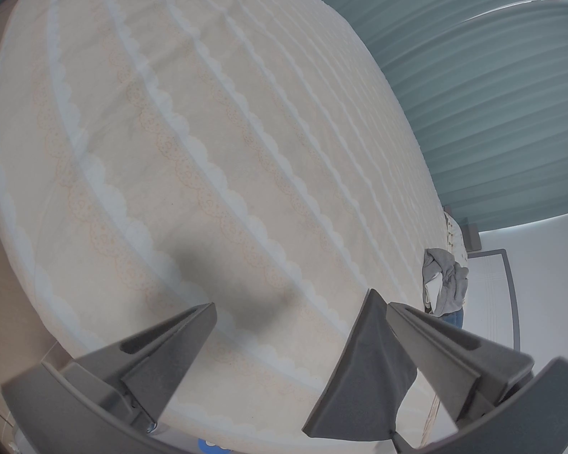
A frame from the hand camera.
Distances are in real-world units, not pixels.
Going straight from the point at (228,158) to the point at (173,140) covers 2.0 inches.
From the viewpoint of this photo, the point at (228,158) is 6.3 inches away.
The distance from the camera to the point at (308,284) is 7.7 inches.
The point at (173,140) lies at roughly 5.2 inches from the camera.
